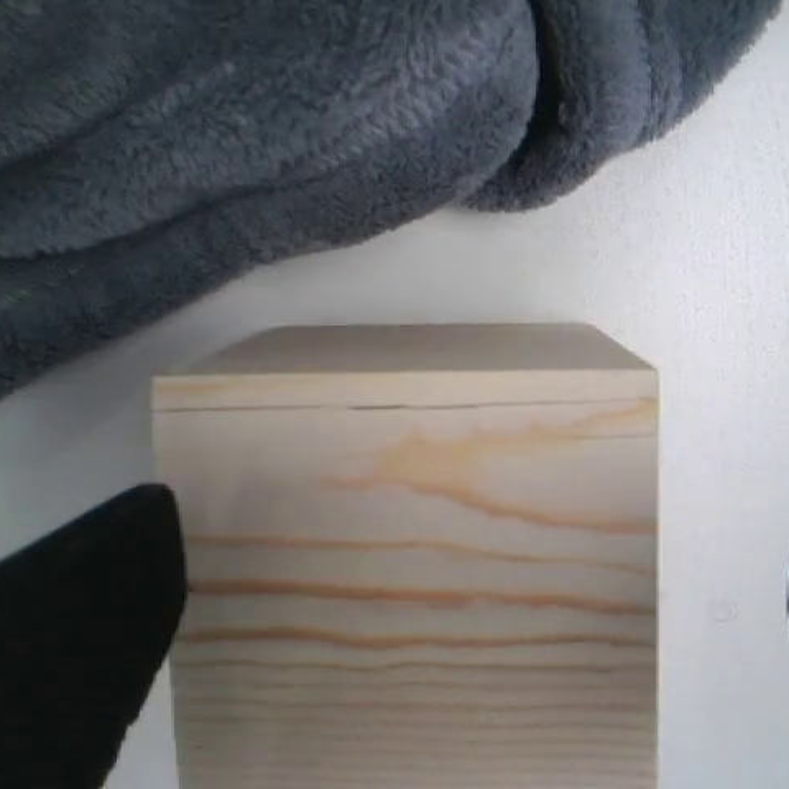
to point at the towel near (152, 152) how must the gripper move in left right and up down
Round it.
0.06 m left; 0.06 m up
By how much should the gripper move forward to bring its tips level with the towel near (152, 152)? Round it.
0.06 m
